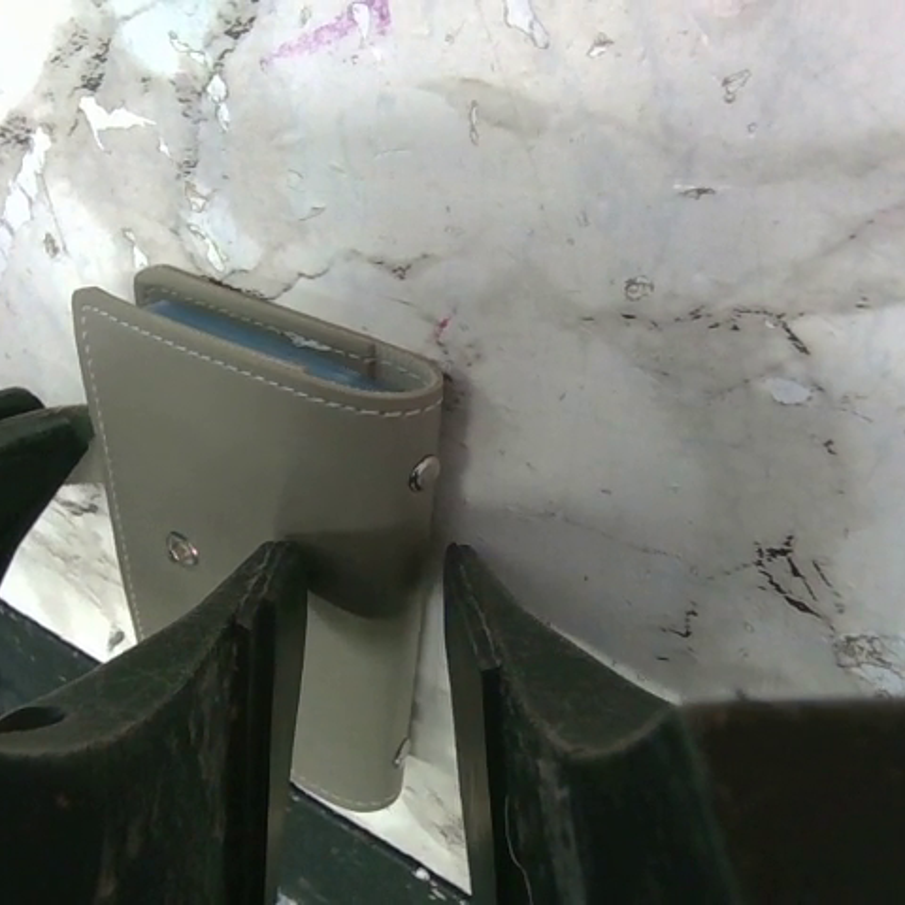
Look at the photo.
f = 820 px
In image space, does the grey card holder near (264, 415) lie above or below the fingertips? above
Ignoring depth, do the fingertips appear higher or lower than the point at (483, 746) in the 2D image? higher
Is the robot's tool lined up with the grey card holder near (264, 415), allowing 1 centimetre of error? nope
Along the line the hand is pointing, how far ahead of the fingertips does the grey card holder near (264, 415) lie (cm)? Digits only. 1.3
